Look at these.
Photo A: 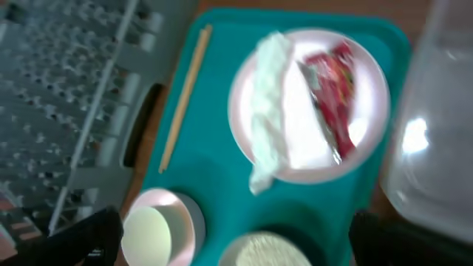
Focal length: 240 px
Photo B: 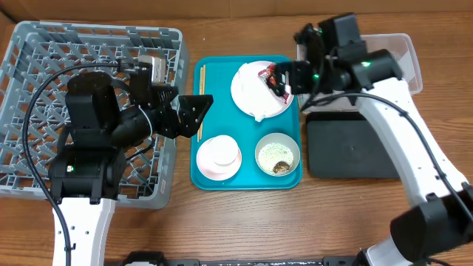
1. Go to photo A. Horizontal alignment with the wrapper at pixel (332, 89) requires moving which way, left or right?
right
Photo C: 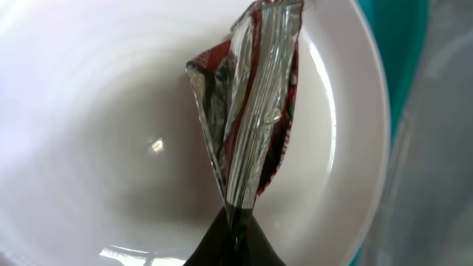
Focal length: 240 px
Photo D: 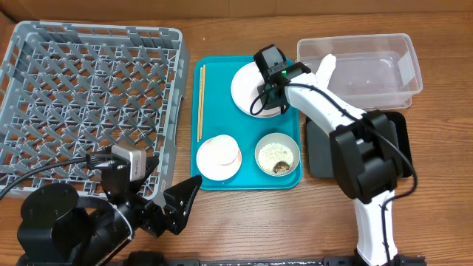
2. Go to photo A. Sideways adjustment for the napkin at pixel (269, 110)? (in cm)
right: 4.6 cm
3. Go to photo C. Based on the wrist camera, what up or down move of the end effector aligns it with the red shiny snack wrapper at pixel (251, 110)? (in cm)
up: 4.5 cm
